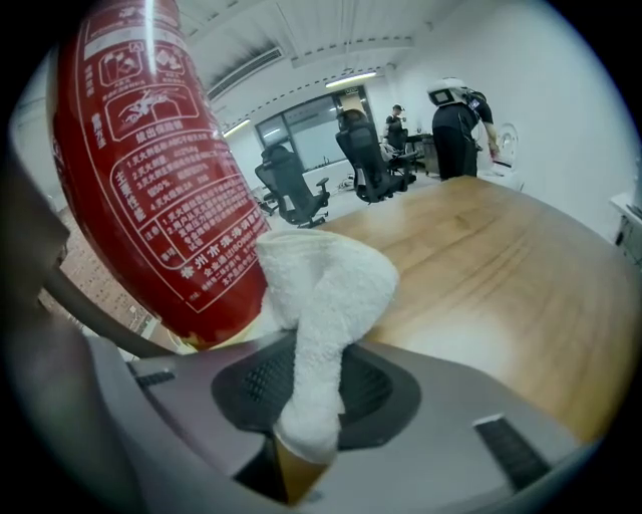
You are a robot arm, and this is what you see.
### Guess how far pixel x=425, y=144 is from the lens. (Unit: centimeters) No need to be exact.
Pixel x=425, y=144 sits about 219 cm away.

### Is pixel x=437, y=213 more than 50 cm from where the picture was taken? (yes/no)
no

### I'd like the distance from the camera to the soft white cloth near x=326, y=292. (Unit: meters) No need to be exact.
I'd say 0.08 m.

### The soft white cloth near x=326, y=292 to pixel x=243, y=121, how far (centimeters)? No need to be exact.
About 507 cm, straight-line.

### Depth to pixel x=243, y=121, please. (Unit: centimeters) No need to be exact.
It's roughly 303 cm from the lens.

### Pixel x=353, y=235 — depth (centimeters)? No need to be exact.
It's 27 cm away.

